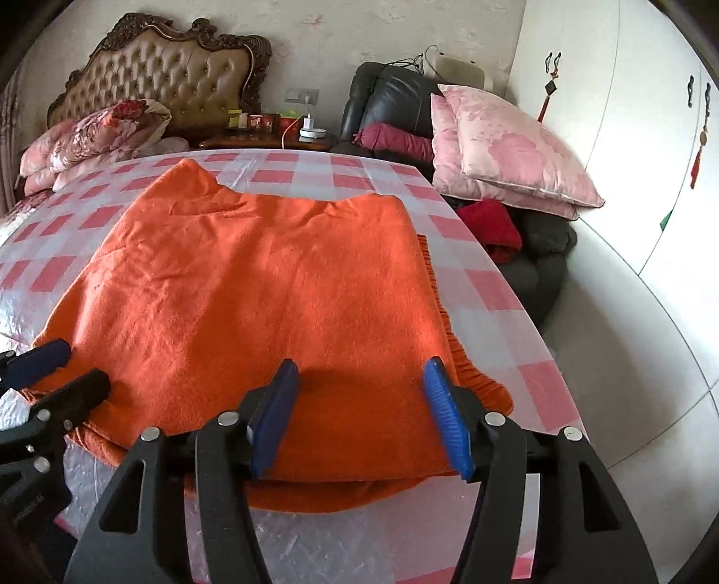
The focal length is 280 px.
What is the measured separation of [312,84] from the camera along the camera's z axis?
1124mm

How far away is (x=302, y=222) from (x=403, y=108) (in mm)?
1039

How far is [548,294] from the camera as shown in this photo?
771 mm

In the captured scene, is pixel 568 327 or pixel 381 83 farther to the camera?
pixel 381 83

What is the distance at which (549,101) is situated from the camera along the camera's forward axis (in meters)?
0.771

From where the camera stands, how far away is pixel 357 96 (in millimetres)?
1000

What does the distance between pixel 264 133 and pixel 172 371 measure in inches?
51.24

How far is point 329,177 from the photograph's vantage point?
0.370 meters

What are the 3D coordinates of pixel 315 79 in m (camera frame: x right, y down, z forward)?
(-0.241, -1.150, 1.105)

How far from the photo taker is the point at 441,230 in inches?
12.00

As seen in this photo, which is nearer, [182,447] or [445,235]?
[182,447]

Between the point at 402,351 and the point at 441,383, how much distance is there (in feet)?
0.122

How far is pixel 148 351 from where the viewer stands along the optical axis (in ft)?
0.341

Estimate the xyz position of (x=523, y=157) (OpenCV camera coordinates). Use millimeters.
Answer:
(459, -400, 615)

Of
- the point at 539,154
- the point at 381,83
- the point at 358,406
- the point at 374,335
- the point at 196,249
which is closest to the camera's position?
the point at 358,406

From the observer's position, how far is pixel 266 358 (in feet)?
0.397

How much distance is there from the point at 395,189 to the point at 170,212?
300 millimetres
